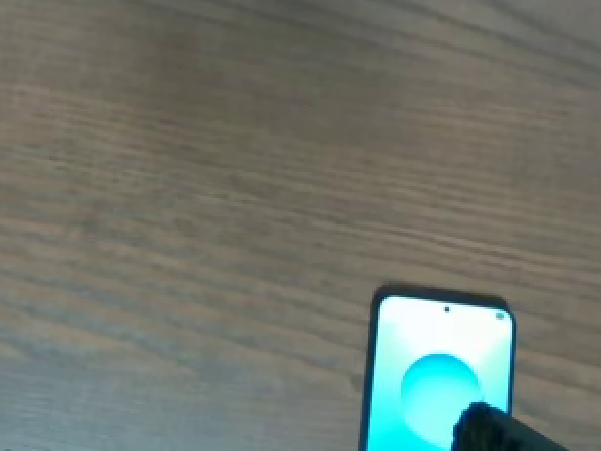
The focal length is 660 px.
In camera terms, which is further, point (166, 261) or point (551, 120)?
point (551, 120)

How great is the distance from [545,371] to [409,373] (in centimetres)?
7.9

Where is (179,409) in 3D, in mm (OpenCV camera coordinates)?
(-63, 94, 332)

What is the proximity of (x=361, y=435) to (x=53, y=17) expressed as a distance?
27.8 centimetres

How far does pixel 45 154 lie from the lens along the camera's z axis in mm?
330

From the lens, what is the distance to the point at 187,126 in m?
0.35

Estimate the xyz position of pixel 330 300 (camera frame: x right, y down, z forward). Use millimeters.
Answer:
(14, 40, 359)

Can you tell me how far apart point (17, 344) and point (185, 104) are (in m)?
0.15

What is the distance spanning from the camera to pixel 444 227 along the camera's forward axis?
0.38 m

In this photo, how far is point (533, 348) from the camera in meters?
0.38

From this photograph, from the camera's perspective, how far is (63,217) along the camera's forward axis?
0.33 metres

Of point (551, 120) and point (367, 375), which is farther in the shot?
point (551, 120)

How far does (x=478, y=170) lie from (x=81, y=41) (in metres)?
0.23

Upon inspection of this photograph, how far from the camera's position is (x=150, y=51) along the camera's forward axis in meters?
0.35

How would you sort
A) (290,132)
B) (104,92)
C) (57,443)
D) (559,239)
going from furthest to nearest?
(559,239)
(290,132)
(104,92)
(57,443)

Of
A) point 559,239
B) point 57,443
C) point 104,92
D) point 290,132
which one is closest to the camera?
point 57,443

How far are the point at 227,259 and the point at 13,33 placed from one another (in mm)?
170

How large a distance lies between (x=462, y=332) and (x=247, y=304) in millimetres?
114

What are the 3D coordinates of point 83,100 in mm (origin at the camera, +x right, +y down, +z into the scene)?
(-117, -68, 339)

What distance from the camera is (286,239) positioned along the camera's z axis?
35.7 cm

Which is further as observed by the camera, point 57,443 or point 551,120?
point 551,120

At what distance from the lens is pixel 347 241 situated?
36.5cm

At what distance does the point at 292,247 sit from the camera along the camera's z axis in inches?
14.08
